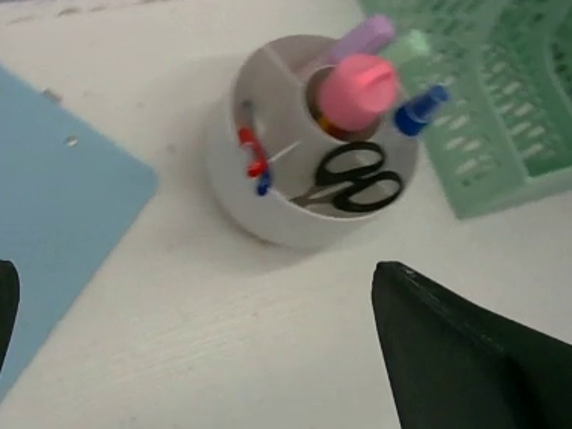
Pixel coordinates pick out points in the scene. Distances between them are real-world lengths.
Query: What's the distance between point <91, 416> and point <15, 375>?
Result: 5.7cm
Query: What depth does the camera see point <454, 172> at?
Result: 54.6cm
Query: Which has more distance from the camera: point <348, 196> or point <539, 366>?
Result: point <348, 196>
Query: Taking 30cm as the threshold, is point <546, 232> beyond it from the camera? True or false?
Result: true
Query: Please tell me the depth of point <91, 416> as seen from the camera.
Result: 38.4cm
